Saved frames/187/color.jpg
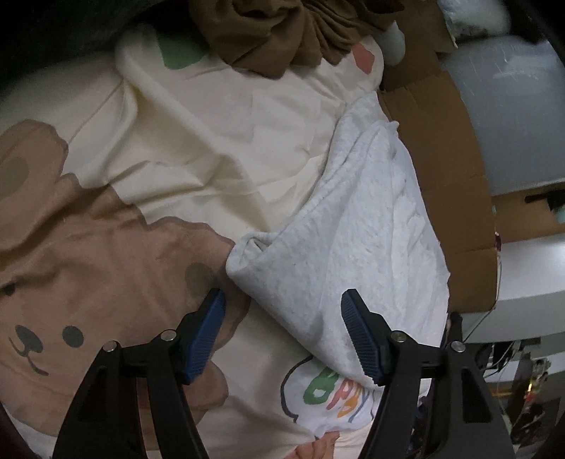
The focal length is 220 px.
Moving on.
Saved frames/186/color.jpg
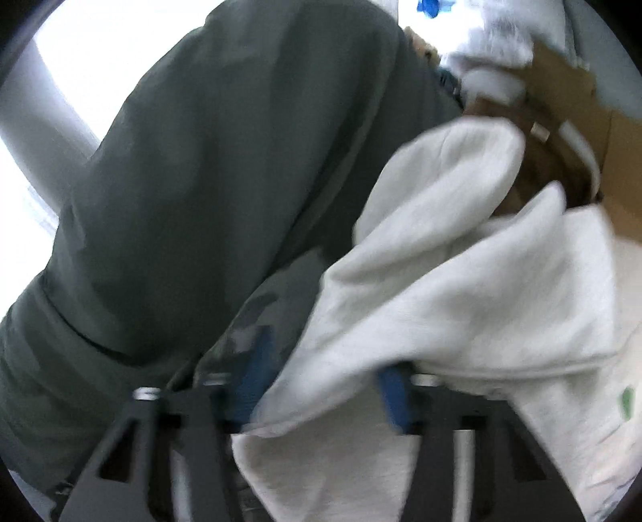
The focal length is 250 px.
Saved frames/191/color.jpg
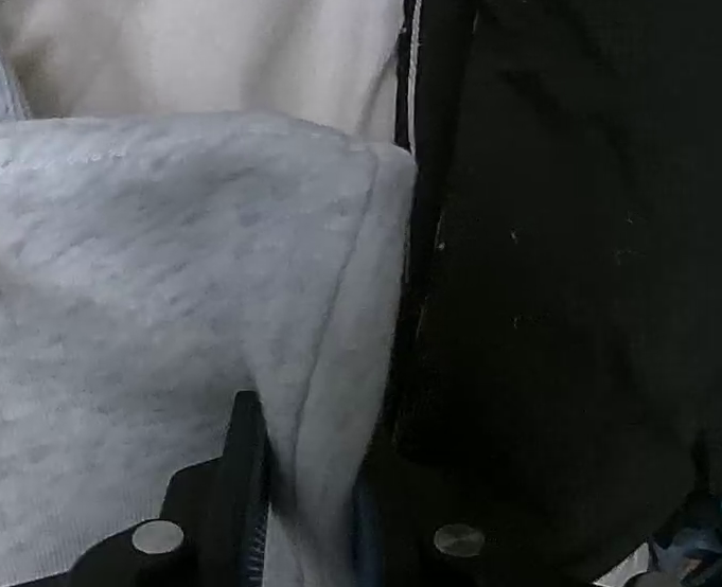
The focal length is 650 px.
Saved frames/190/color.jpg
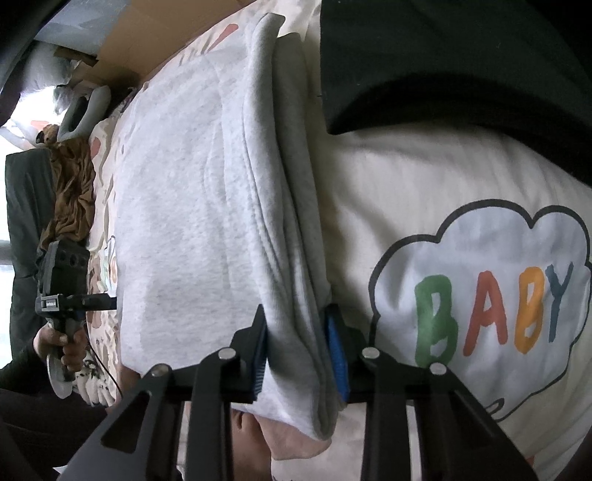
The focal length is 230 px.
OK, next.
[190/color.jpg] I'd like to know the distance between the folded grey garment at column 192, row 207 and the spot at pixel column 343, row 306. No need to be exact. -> 143mm
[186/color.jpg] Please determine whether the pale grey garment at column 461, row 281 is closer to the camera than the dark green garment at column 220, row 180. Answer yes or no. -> yes
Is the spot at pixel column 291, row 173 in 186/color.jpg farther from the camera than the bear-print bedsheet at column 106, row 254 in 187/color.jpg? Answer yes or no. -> yes
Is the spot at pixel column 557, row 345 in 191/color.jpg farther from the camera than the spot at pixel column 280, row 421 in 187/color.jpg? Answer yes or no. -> yes
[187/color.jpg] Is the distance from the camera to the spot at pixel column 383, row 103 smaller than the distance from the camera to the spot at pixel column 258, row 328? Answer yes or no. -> no
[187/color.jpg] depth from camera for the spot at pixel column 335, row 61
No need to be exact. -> 210mm
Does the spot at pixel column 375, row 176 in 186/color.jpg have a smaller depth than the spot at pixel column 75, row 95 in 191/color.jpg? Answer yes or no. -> no
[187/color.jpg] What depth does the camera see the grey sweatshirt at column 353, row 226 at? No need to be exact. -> 179mm
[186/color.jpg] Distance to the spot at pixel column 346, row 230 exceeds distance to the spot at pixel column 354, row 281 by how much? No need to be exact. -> 89mm
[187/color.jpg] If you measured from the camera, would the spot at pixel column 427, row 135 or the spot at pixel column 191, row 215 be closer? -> the spot at pixel column 191, row 215
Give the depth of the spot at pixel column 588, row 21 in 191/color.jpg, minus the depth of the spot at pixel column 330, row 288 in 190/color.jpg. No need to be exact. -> 74mm
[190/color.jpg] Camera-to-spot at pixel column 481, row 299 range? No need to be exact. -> 81mm
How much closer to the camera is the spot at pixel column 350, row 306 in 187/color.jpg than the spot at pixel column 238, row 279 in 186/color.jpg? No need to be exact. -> 74mm
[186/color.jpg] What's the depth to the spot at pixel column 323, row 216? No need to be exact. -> 193mm
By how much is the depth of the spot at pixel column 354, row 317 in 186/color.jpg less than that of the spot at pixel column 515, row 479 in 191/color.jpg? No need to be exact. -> 92mm
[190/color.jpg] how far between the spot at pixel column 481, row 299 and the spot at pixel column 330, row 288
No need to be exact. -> 79mm
